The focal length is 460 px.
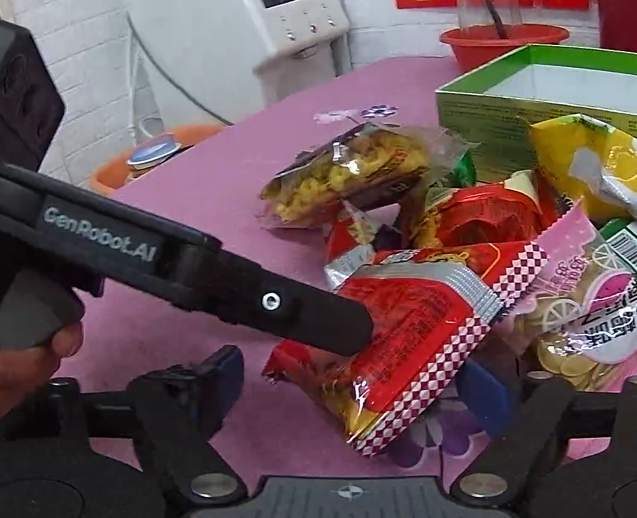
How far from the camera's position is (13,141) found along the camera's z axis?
0.155 meters

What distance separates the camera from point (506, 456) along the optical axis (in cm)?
6.2

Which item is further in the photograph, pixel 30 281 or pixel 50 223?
pixel 30 281

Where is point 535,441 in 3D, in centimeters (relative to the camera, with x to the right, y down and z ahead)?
(3.5, 3.0, 6.5)

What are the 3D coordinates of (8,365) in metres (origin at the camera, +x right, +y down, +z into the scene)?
(-0.113, 0.039, 0.135)

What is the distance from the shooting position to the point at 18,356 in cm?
13.9

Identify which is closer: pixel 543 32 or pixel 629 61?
pixel 629 61

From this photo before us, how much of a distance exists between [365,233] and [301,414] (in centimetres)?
10.0

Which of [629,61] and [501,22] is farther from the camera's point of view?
[501,22]

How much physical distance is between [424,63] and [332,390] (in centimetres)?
70.8

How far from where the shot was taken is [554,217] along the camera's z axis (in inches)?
8.46

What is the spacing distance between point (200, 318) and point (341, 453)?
0.131m

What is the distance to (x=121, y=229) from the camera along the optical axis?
11.2 centimetres

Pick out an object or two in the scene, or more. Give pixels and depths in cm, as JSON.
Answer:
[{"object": "yellow packet", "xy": [614, 172], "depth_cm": 18.4}]

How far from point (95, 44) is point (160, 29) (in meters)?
0.221

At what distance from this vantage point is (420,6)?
71.8 centimetres

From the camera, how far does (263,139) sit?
0.529 meters

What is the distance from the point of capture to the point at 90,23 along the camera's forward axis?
90.6 centimetres
